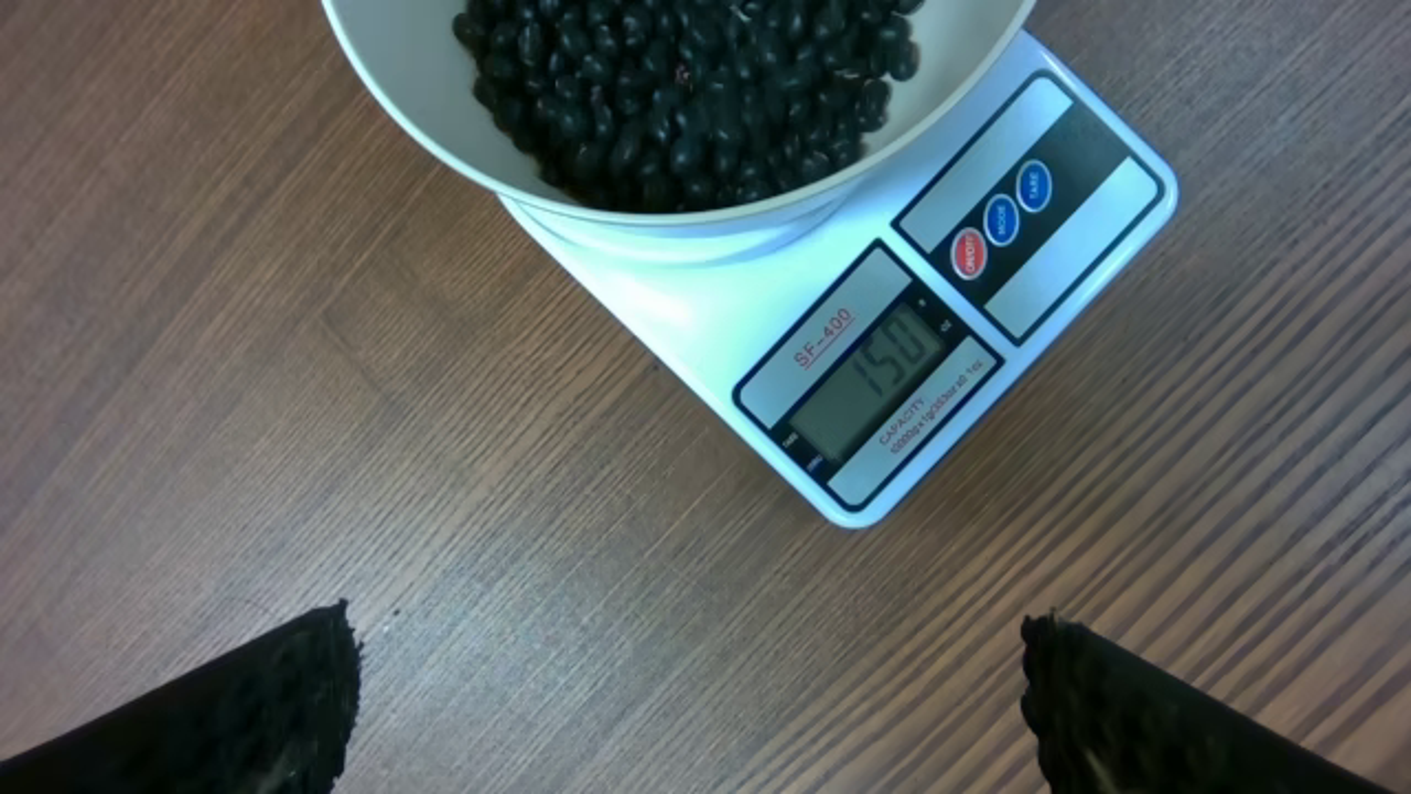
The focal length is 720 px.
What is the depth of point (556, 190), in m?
0.199
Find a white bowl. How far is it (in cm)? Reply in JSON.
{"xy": [413, 65], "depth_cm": 17.7}
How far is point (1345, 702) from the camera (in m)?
0.224
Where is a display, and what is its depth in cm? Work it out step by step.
Pixel: (874, 378)
Opposite edges: (811, 442), (926, 326)
Span in pixels = sqrt((926 - 811)**2 + (442 - 326)**2) = 163 px
Physical span ~ 5.1 cm
Distance = focal length * physical span / span in pixels = 720 * 5.1 / 163 = 22.5 cm
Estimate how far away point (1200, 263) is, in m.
0.234
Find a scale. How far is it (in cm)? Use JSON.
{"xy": [849, 340], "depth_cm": 22.3}
